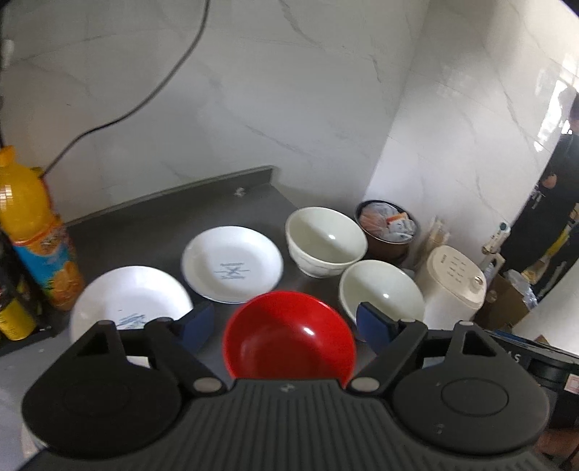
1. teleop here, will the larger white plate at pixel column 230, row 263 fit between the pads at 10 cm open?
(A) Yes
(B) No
B
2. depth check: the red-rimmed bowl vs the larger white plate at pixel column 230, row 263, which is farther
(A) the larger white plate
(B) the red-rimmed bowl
A
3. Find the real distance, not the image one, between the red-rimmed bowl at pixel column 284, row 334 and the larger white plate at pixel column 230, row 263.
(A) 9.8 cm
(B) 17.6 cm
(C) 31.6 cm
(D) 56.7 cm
B
